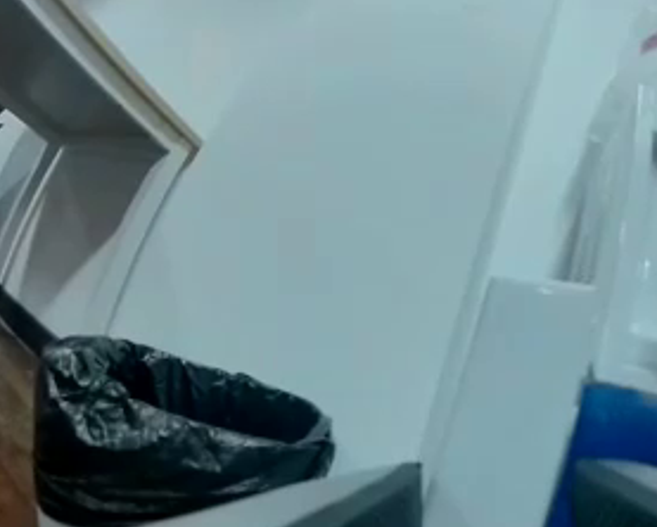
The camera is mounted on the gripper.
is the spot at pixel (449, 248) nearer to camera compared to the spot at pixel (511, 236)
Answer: Yes.
